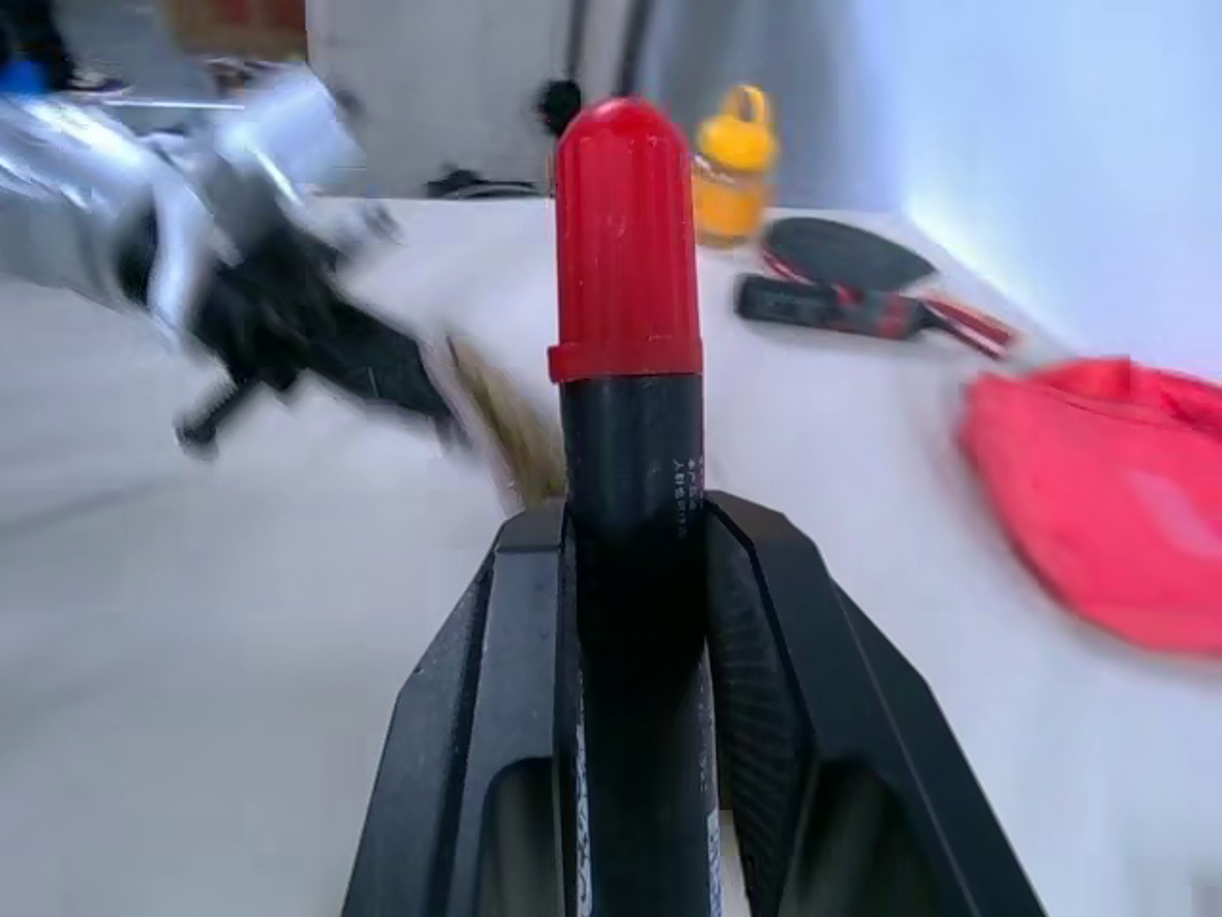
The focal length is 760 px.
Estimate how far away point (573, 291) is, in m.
0.093
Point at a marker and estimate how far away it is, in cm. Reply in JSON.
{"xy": [625, 358], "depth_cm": 9.0}
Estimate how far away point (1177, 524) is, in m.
0.424
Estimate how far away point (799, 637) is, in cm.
6.6
